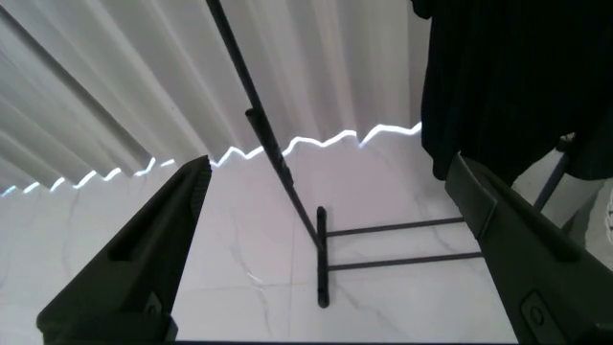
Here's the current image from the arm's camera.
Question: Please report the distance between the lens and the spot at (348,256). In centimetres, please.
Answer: 120.4 cm

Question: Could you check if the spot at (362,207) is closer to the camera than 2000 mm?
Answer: yep

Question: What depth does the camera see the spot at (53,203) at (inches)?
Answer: 68.9 in

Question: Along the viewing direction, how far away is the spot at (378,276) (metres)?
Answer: 1.130 m

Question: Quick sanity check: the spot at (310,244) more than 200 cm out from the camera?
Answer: nope

